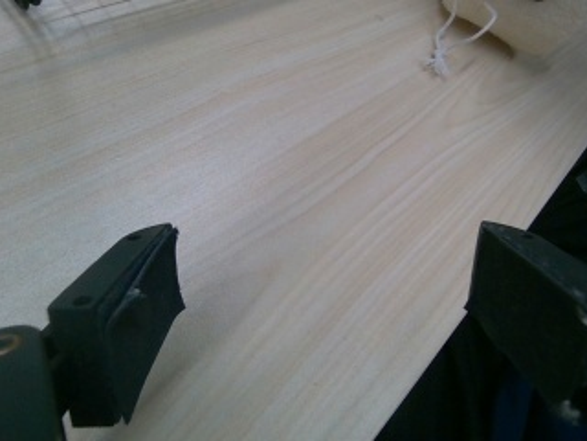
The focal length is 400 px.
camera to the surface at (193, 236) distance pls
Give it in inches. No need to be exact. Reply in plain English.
From the lens, the surface at (193, 236) is about 6 in away.
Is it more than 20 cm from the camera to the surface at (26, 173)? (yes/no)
No.
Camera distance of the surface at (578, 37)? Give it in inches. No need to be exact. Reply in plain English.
The estimated depth of the surface at (578, 37) from the camera is 14 in.
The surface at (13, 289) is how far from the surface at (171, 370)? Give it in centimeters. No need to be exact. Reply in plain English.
The straight-line distance between the surface at (171, 370) and the surface at (13, 289) is 6 cm.
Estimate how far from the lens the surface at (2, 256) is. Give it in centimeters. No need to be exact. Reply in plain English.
In camera coordinates, the surface at (2, 256) has a depth of 12 cm.
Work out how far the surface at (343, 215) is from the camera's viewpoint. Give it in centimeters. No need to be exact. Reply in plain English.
The camera sees the surface at (343, 215) at a depth of 18 cm.
